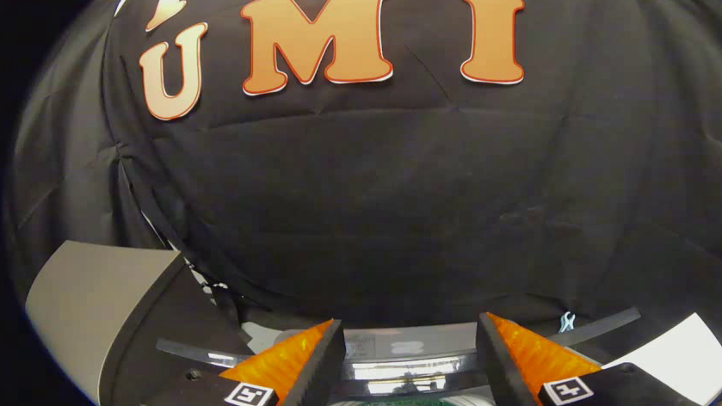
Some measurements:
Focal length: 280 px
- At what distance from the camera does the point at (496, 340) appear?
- Looks like 10.4 centimetres.
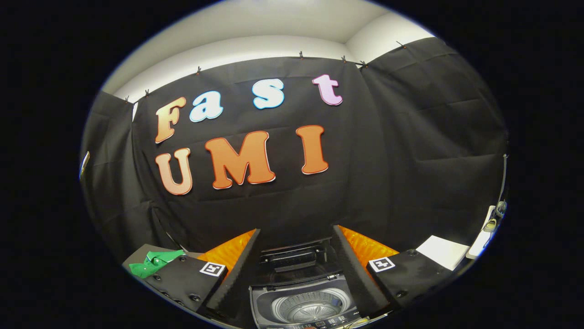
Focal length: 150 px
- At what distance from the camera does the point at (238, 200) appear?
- Looks like 80.9 centimetres.
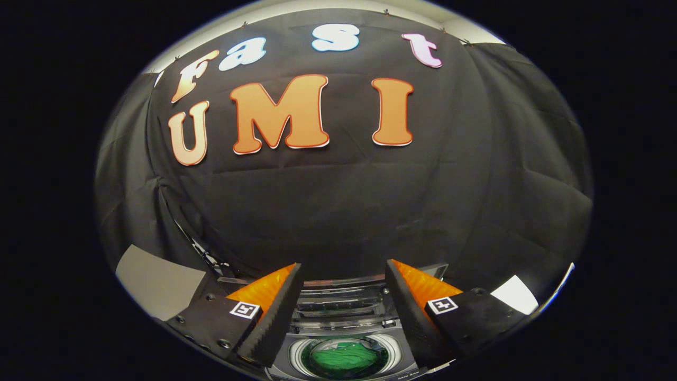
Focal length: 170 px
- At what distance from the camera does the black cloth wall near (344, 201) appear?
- Looks like 66.9 centimetres.
